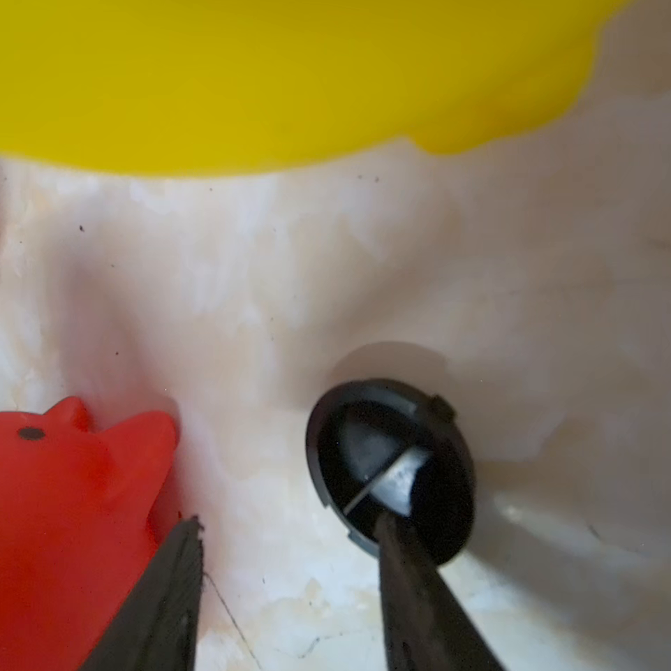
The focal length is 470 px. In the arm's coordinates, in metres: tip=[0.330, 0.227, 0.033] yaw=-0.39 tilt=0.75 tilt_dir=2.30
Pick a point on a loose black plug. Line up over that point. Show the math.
Loose black plug: pixel (388, 470)
Going straight down, the gripper lands at: (336, 507)
Gap right in the image ≈ 0.012 m
Gap up in the image ≈ 0.013 m
Image right, in the arm's axes = (cos(yaw), sin(yaw)) = (cos(-0.39), sin(-0.39)) = (0.925, -0.380)
Image up, in the arm's axes = (-sin(yaw), cos(yaw)) = (0.380, 0.925)
Move = gap right × image right + gap up × image up = 0.012 × (0.925, -0.380) + 0.013 × (0.380, 0.925) = (0.016, 0.007) m
New position = tip + move = (0.330, 0.227) + (0.016, 0.007) = (0.346, 0.234) m
Distance to move = √(0.016² + 0.007²) = 0.017 m
Lined up before moving (within 0.02 m)? 0.017 < 0.02, so yes
